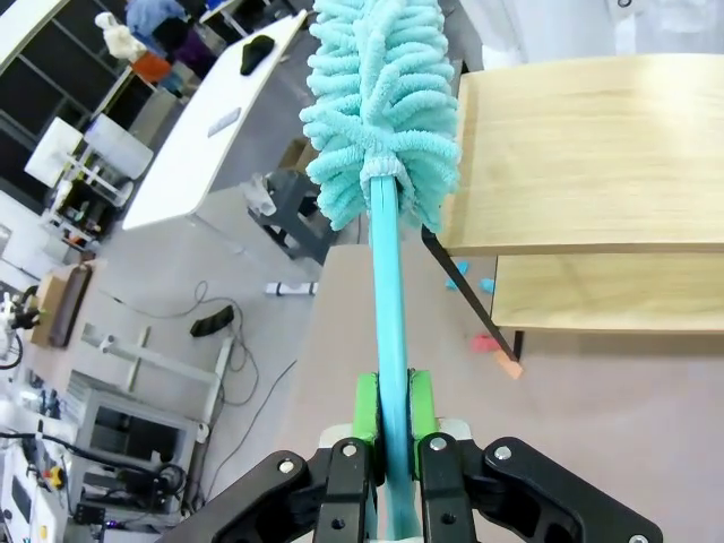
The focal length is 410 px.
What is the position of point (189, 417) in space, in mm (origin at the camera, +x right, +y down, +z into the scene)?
(-965, 751, 1995)

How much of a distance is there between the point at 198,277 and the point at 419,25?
2.70 metres

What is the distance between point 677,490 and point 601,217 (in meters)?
0.41

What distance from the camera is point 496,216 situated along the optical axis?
287 millimetres

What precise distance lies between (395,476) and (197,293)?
104.29 inches

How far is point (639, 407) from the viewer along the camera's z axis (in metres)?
0.44

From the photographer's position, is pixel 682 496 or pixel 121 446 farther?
pixel 121 446

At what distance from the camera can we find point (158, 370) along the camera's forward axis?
2.38m

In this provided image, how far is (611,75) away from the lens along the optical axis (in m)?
0.28

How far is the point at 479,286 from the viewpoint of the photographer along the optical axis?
2.112 ft

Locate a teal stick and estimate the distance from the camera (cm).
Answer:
[379,102], 13.6 cm

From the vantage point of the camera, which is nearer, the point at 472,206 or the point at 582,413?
the point at 472,206

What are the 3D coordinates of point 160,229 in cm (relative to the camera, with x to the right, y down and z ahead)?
(-181.2, -43.5, 325.6)

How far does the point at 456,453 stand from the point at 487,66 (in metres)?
0.68

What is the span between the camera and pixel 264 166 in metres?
2.80

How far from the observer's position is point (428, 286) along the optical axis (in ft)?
2.26

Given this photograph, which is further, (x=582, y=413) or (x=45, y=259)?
(x=45, y=259)

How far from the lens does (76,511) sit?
1.23 meters
